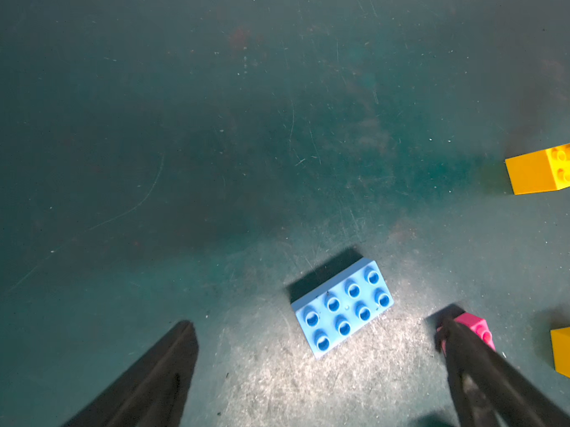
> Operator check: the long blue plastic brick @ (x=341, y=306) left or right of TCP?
Right.
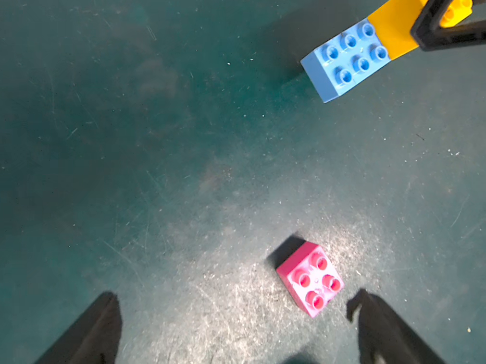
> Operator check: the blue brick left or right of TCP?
Right.
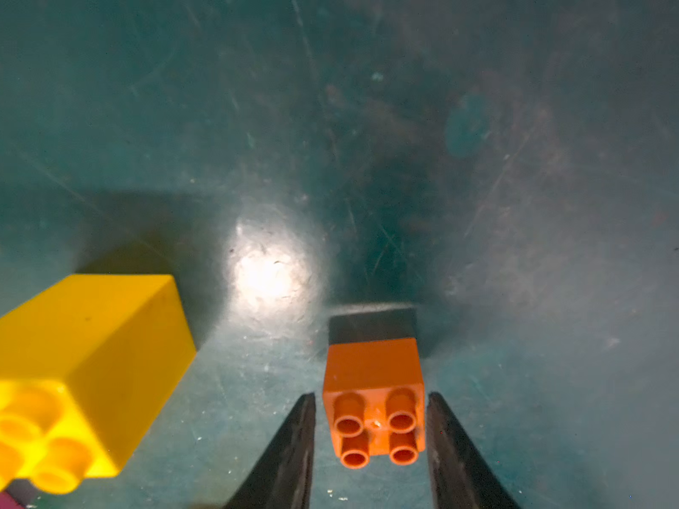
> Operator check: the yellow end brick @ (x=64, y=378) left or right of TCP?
Left.
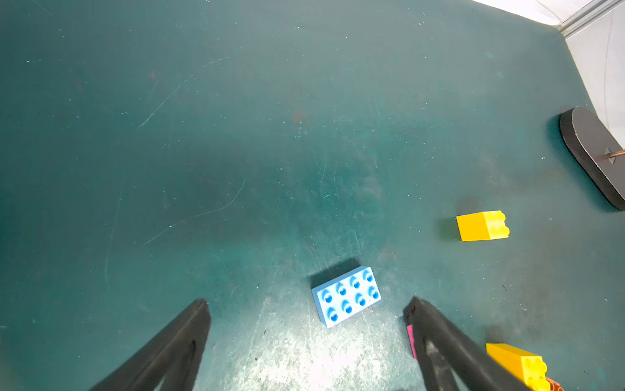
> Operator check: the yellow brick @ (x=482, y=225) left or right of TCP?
Right.
